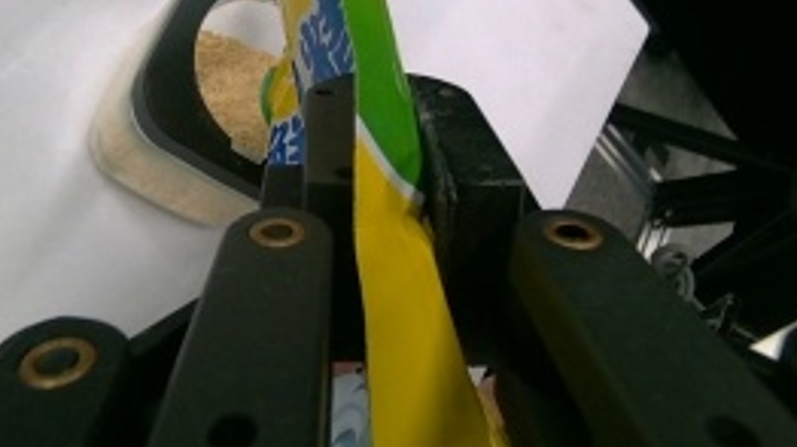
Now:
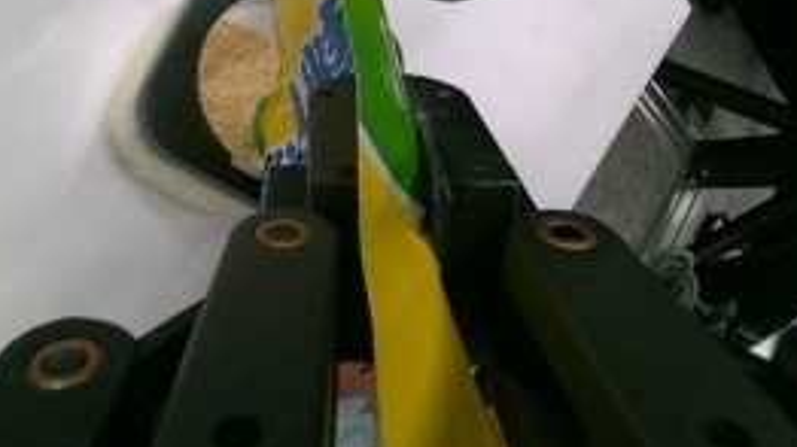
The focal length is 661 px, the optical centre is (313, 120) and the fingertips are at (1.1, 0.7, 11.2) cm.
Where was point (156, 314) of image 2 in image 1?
[148, 316]
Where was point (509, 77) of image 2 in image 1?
[487, 94]
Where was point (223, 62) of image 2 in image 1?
[210, 70]
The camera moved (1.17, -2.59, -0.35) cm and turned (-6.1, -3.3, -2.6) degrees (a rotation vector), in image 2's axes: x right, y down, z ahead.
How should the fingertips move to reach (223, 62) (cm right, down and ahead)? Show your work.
Same point in image 1: (210, 70)
Lens distortion: small
Corrected for the turn = (210, 70) rotated by (6.1, 3.3, 2.6) degrees = (252, -5)
Disparity in y = -5 - 62 = -67 px
Pixels from centre = -5 - 120 = -125 px
Depth = (focal length * move down - pixels from centre * move ahead) / disparity = (661 * (-2.59) - (-125) * (-0.35)) / (-67) = (-1711.99 - 43.75) / (-67) = -1755.74 / (-67) = 26.2 cm
Right of the camera = (x - centre x) * depth / focal length = (223 - 313) * 26.2 / 661 = -3.6 cm
Down from the camera = (y - centre y) * depth / focal length = (62 - 120) * 26.2 / 661 = -2.3 cm
From the fingertips = (right, down, depth) - fingertips = (-3.6, -2.3, 26.2) - (1.1, 0.7, 11.2) = (-4.7, -3.0, 15.0) cm
Between the fingers? no
